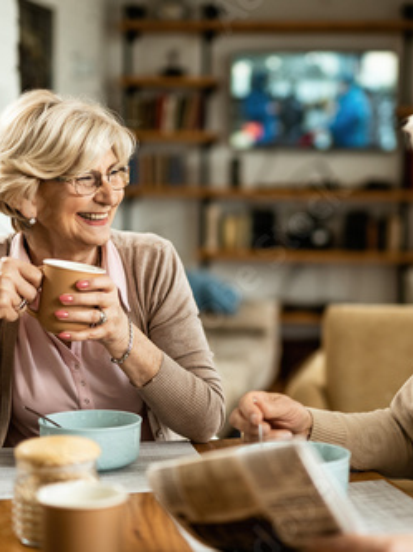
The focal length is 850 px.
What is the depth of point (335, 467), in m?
1.124
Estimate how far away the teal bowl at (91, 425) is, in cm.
123.3
